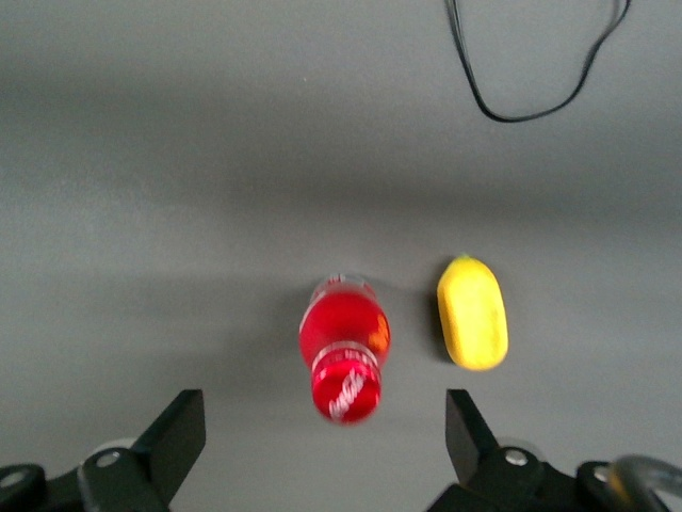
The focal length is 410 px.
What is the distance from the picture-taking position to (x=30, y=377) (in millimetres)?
326

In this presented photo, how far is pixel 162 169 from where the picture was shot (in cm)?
32.3

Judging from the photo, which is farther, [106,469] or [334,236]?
[334,236]

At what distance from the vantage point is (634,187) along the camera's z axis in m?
0.340

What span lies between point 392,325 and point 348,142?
15.2 centimetres

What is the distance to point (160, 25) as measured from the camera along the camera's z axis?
31.7 centimetres

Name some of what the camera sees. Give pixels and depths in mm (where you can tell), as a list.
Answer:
- thin black cable (502, 118)
- lemon (471, 314): 295 mm
- bottle (344, 362): 162 mm

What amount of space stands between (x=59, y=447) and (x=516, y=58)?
0.487 m

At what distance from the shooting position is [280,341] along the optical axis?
333 millimetres

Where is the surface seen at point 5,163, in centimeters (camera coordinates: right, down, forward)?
(-26.5, -7.2, 31.7)

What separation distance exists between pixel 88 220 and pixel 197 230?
0.086m

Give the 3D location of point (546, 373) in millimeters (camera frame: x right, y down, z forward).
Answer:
(169, 99, 344)

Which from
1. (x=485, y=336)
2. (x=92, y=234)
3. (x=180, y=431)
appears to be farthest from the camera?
(x=92, y=234)

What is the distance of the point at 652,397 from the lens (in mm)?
349

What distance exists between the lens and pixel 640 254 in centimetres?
34.3

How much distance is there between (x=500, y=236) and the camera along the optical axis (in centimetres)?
33.7

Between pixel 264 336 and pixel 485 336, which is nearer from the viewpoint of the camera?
pixel 485 336

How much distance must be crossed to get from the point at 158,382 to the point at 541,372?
1.040 ft
